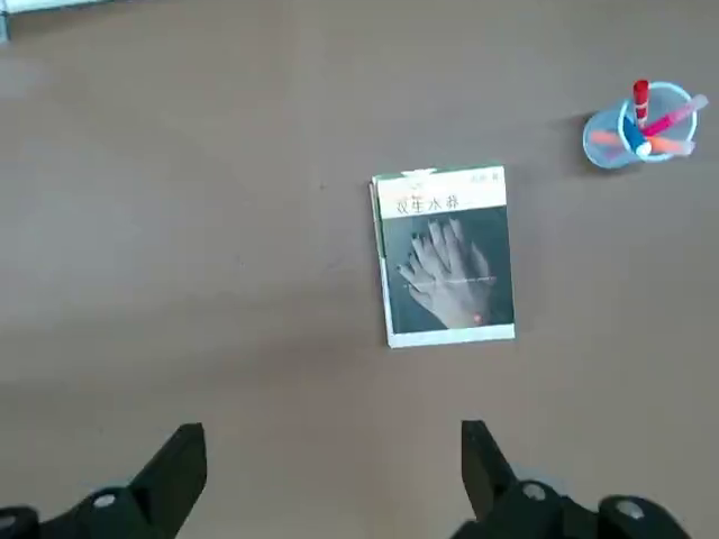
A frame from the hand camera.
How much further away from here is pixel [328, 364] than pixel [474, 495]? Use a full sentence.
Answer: The additional distance from the camera to pixel [328, 364], beyond pixel [474, 495], is 541mm.
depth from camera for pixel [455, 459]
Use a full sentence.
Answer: Pixel [455, 459] has a depth from the camera of 662mm.
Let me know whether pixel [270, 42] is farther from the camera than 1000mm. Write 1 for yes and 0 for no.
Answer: 0
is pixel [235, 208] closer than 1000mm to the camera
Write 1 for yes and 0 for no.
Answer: 1
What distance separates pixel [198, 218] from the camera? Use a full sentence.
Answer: Pixel [198, 218] is at a depth of 648mm.
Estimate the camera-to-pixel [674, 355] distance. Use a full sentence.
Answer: Looking through the camera, pixel [674, 355] is about 630mm away.
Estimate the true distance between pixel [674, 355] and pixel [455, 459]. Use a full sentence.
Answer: The straight-line distance between pixel [674, 355] and pixel [455, 459] is 356mm.
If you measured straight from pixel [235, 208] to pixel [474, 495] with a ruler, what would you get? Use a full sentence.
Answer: The estimated distance from pixel [474, 495] to pixel [235, 208] is 589mm.
